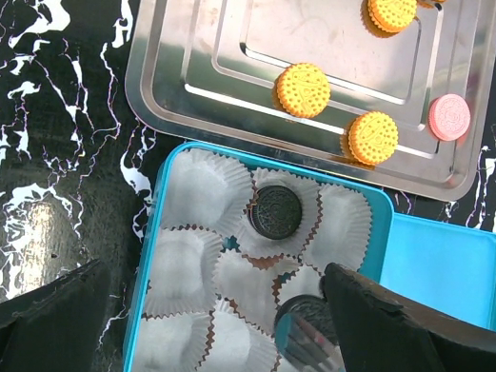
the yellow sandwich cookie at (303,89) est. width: 2 inches
